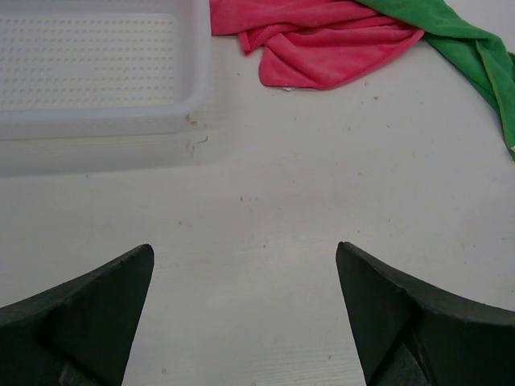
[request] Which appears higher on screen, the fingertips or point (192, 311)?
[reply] the fingertips
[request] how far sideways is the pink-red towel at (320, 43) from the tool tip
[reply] 9.6 centimetres to the right
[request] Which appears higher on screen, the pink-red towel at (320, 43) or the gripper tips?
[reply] the pink-red towel at (320, 43)
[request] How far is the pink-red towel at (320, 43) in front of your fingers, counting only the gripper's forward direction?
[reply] about 38.8 centimetres
